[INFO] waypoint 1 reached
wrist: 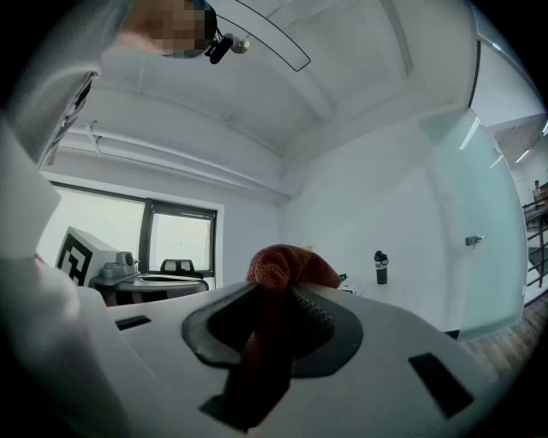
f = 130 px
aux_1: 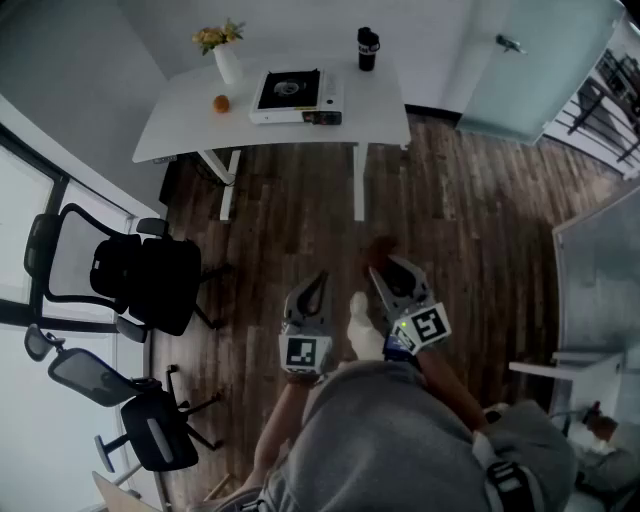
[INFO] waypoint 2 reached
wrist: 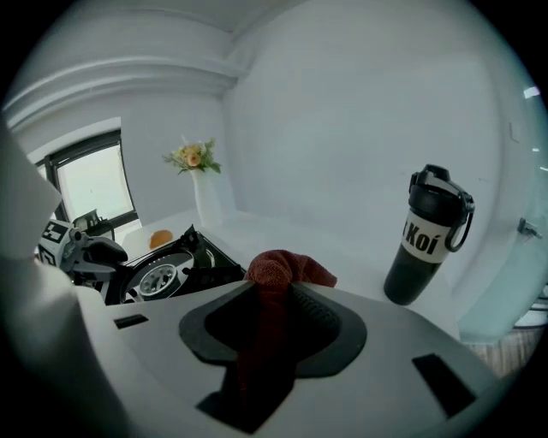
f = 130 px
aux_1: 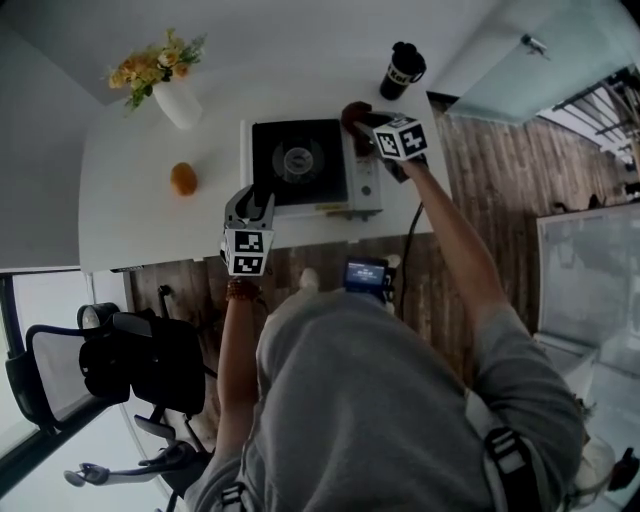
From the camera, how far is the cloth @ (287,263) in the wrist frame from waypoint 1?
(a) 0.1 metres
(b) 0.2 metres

a

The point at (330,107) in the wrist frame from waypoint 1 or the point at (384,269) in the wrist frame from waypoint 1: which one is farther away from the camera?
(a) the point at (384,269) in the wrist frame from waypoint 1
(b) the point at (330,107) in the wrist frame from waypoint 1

b

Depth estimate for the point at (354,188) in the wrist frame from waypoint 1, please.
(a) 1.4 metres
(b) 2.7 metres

a

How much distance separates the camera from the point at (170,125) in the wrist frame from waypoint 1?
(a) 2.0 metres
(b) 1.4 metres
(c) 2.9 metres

b

